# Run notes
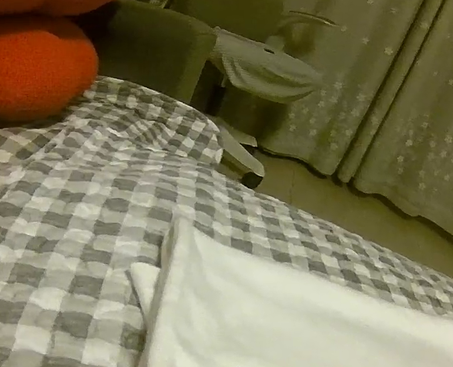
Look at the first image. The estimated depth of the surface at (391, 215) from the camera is 187.3 centimeters.
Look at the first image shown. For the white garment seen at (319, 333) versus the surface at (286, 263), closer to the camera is the white garment seen at (319, 333).
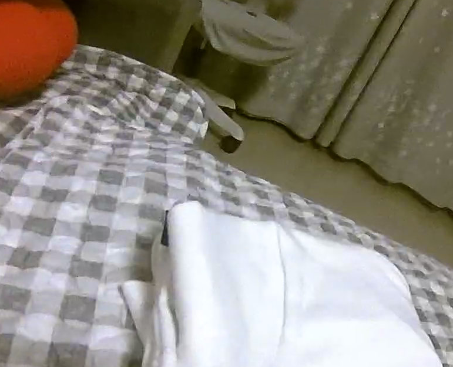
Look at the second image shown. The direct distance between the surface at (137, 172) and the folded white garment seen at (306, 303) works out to 16.9 centimeters.
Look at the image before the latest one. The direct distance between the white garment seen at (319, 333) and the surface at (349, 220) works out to 142.9 centimeters.
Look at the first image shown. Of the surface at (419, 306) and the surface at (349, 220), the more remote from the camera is the surface at (349, 220).
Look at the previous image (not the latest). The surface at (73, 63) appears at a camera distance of 44.6 centimeters.
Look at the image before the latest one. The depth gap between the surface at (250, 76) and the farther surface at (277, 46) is 49.4 centimeters.
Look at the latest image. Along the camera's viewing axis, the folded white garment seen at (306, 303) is 20.6 centimeters out.
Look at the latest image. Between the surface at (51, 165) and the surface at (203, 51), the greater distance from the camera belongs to the surface at (203, 51).
